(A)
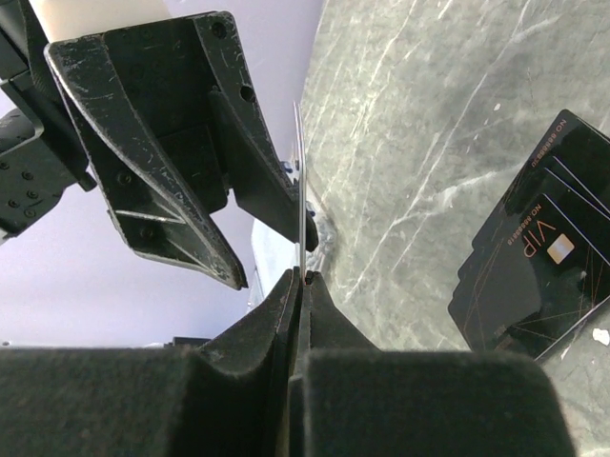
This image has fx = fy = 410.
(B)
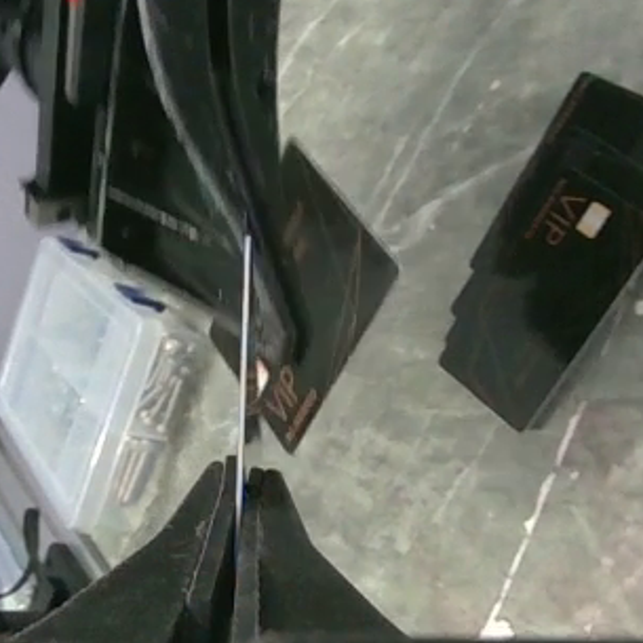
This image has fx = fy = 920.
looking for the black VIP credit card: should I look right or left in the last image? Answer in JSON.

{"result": "right"}

